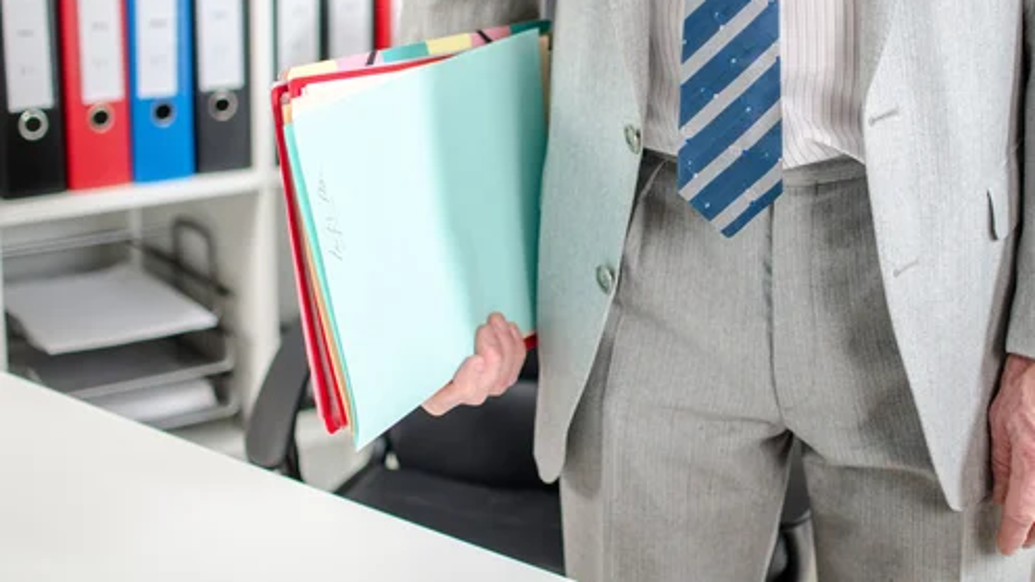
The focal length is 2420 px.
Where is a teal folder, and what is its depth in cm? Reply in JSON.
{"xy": [424, 215], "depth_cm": 193.2}
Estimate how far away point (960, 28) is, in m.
1.844
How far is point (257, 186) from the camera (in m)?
3.006
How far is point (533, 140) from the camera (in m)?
2.047
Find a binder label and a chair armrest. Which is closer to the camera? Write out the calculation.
Binder label: pixel (99, 11), depth ≈ 281.9 cm
Chair armrest: pixel (280, 407), depth ≈ 252.8 cm
Compare the depths: 252.8 < 281.9
Closer: chair armrest
